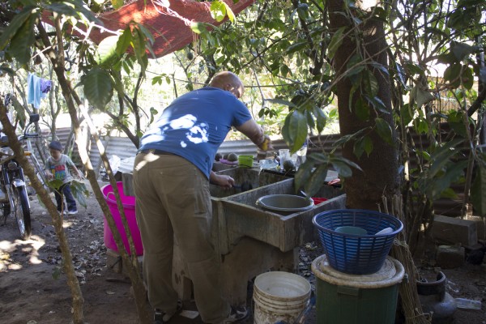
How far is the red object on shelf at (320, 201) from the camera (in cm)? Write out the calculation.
Endpoints: (313, 203), (327, 199)
Real size ≈ 11.0 cm
Size in pixels = √((327 - 313)² + (203 - 199)²) = 15 px
Focal length ≈ 400 px
Depth = focal length × real size / size in pixels = 400 × 11.0 / 15 = 293.3 cm
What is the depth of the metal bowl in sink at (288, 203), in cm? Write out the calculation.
Endpoints: (255, 203), (314, 203)
Real size ≈ 40.2 cm
Size in pixels = 314 - 255 = 59 px
Depth = focal length × real size / size in pixels = 400 × 40.2 / 59 = 272.5 cm
